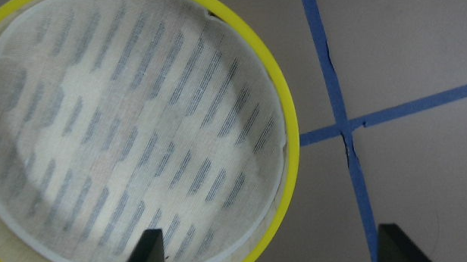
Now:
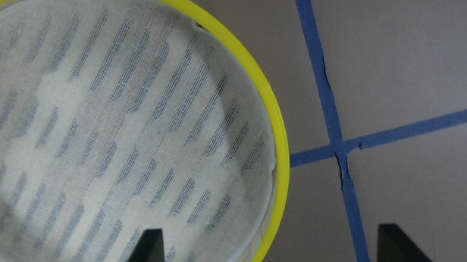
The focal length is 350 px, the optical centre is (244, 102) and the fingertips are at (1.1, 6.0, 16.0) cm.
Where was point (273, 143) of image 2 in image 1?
[283, 122]
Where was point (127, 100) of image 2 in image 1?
[146, 87]
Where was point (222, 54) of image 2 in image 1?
[233, 40]
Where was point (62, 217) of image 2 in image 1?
[89, 200]
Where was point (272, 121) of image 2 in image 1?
[282, 101]
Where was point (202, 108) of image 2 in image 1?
[216, 92]
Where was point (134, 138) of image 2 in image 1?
[153, 123]
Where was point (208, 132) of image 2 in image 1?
[221, 115]
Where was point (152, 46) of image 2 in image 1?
[168, 36]
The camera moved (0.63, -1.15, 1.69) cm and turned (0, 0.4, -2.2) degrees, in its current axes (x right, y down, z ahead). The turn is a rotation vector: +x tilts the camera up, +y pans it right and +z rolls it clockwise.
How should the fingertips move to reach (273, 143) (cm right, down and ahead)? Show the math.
Same point in image 1: (283, 122)
Lens distortion: small
Without the rotation = (283, 122) rotated by (0, -0.4, 2.2) degrees = (280, 123)
Disparity in y = 123 - 143 = -20 px
Pixels from centre = 123 - 102 = 21 px
Depth = (focal length * move down - pixels from centre * move ahead) / disparity = (350 * (-1.15) - 21 * 1.69) / (-20) = (-402.5 - 35.49) / (-20) = -437.99 / (-20) = 21.9 cm
Right of the camera = (x - centre x) * depth / focal length = (273 - 244) * 21.9 / 350 = 1.8 cm
Down from the camera = (y - centre y) * depth / focal length = (143 - 102) * 21.9 / 350 = 2.6 cm
From the fingertips = (right, down, depth) - fingertips = (1.8, 2.6, 21.9) - (1.1, 6.0, 16.0) = (0.7, -3.4, 5.9) cm
Between the fingers? no
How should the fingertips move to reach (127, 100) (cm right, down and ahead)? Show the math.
Same point in image 1: (146, 87)
Lens distortion: small
Without the rotation = (146, 87) rotated by (0, -0.4, 2.2) degrees = (144, 83)
Disparity in x = 144 - 127 = 17 px
Pixels from centre = 144 - 244 = -100 px
Depth = (focal length * move right - pixels from centre * move ahead) / disparity = (350 * 0.63 - (-100) * 1.69) / 17 = (220.5 - (-169)) / 17 = 389.5 / 17 = 22.9 cm
Right of the camera = (x - centre x) * depth / focal length = (127 - 244) * 22.9 / 350 = -7.7 cm
Down from the camera = (y - centre y) * depth / focal length = (100 - 102) * 22.9 / 350 = -0.1 cm
From the fingertips = (right, down, depth) - fingertips = (-7.7, -0.1, 22.9) - (1.1, 6.0, 16.0) = (-8.8, -6.1, 6.9) cm
Between the fingers? no
